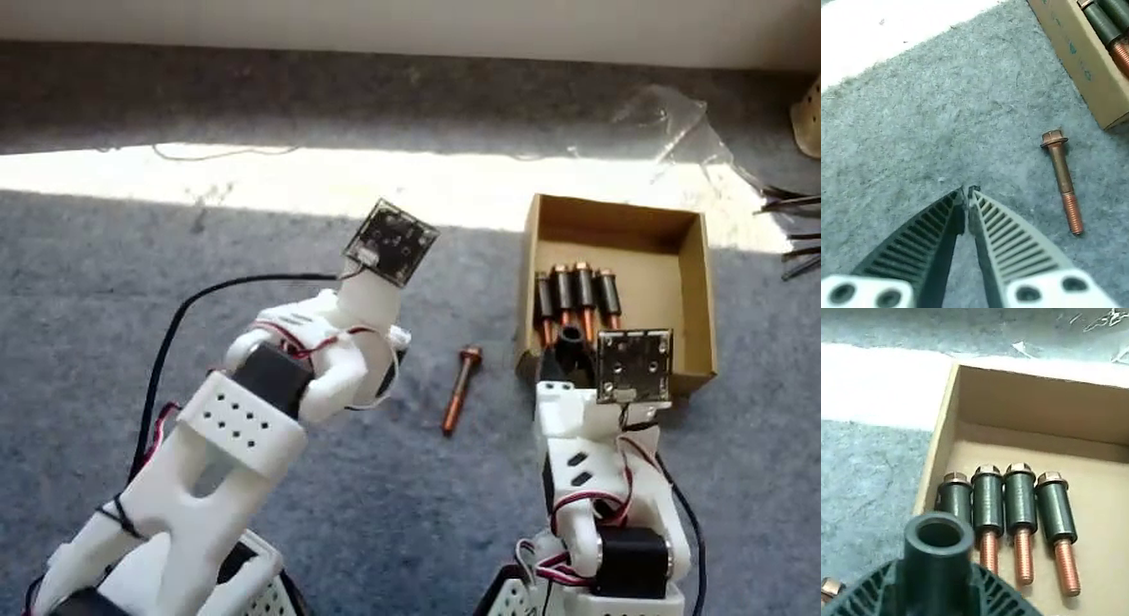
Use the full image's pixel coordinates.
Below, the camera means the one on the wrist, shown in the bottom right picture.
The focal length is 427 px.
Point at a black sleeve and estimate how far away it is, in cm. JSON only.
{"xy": [937, 558], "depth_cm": 10.4}
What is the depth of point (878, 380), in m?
0.327
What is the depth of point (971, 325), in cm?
37.5
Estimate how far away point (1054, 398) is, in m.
0.276
